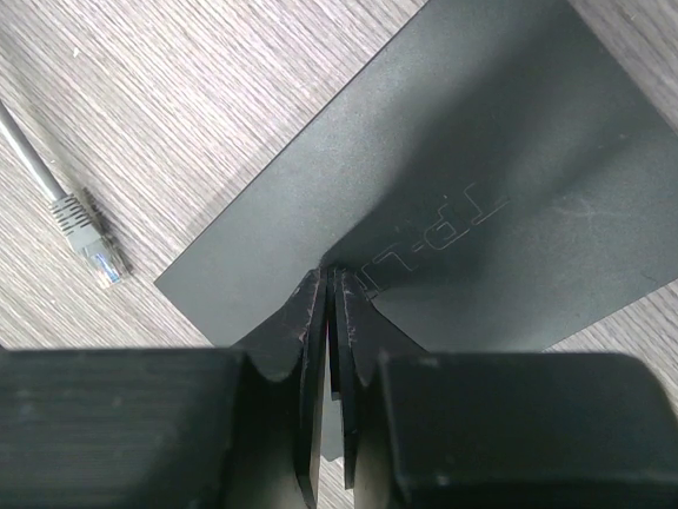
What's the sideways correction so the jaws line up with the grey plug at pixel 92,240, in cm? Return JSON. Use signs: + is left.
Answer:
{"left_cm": 10.8}
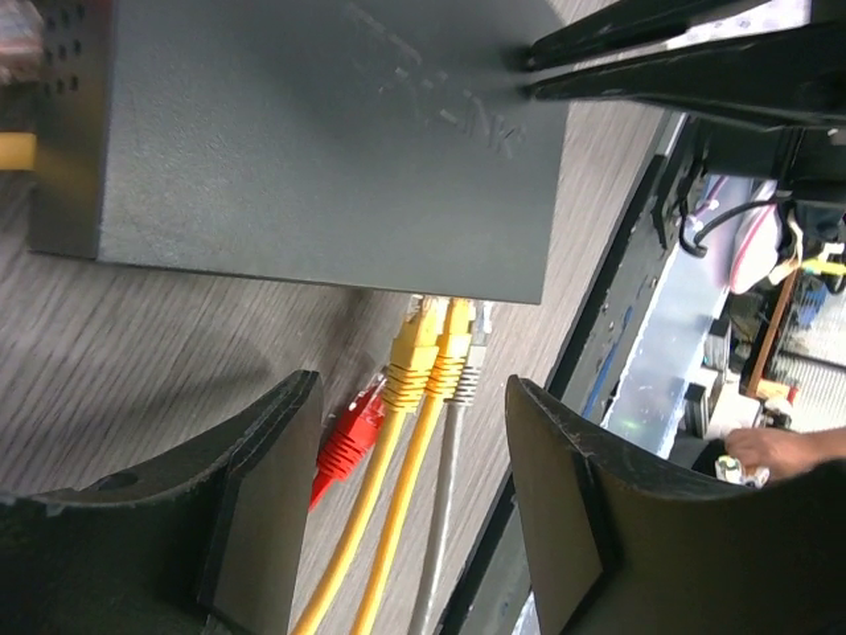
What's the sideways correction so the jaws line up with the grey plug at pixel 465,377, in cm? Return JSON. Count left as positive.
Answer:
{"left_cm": -1.8}
